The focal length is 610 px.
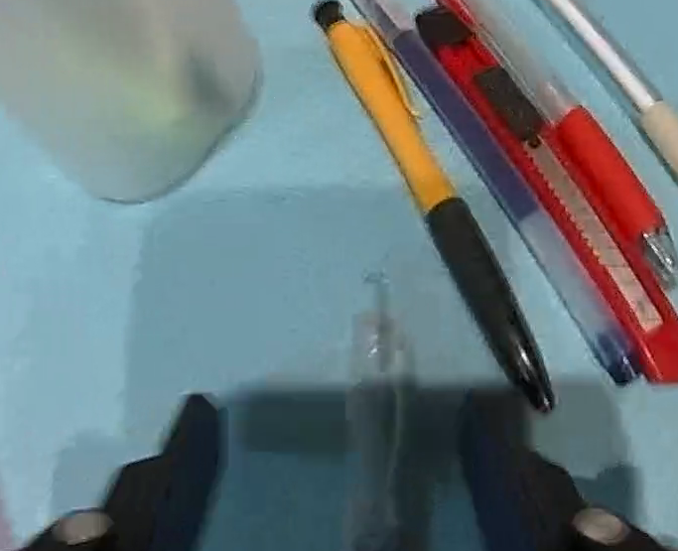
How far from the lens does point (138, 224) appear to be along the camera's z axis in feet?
0.51

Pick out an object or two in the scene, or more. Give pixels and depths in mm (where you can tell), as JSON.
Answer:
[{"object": "frosted pen holder", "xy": [88, 48], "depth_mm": 111}, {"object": "yellow pen", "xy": [416, 167], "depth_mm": 143}, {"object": "light blue mat", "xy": [168, 246], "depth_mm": 152}, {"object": "white pen", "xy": [634, 97], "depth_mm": 146}, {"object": "red utility knife", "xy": [555, 197], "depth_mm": 136}, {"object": "clear pen", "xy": [376, 504]}]

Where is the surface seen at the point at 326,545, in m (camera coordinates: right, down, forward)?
(-0.003, 0.056, 0.117)

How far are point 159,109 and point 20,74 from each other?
0.04 meters

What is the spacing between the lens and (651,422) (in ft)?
0.38

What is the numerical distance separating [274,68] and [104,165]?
5.9cm

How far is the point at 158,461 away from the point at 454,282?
76mm

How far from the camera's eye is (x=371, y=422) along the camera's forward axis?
127 mm

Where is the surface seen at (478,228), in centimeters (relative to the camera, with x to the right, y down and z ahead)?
(3.1, -1.0, 13.4)

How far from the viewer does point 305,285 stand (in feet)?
0.47

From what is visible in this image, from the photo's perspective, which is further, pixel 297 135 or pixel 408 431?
pixel 297 135

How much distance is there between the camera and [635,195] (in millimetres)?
130

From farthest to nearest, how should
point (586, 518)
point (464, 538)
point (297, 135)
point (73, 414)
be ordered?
point (297, 135)
point (73, 414)
point (464, 538)
point (586, 518)

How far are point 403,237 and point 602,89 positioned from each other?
73 mm

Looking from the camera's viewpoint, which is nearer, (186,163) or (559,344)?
(559,344)

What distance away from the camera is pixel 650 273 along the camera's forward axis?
12.6 cm

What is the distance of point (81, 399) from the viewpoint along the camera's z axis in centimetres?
13.8

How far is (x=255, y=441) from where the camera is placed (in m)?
0.13
